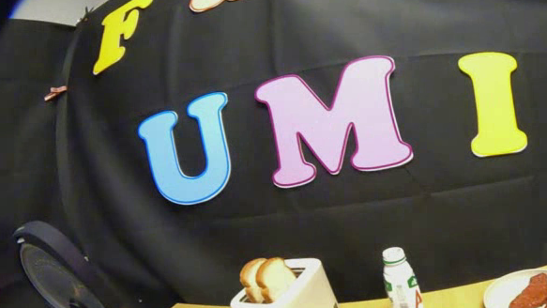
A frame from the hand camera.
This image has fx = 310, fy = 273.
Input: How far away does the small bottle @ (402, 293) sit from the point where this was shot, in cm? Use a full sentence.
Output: In this image, the depth of the small bottle @ (402, 293) is roughly 42.6 cm.
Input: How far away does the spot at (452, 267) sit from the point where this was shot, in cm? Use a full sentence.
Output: In this image, the depth of the spot at (452, 267) is roughly 61.9 cm.
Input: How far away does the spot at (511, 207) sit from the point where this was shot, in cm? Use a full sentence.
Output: In this image, the depth of the spot at (511, 207) is roughly 57.0 cm.
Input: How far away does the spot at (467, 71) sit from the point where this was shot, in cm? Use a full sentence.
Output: In this image, the depth of the spot at (467, 71) is roughly 61.4 cm.
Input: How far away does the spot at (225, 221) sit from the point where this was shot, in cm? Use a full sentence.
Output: In this image, the depth of the spot at (225, 221) is roughly 82.1 cm.
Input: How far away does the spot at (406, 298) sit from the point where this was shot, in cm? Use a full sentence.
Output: In this image, the depth of the spot at (406, 298) is roughly 42.4 cm.
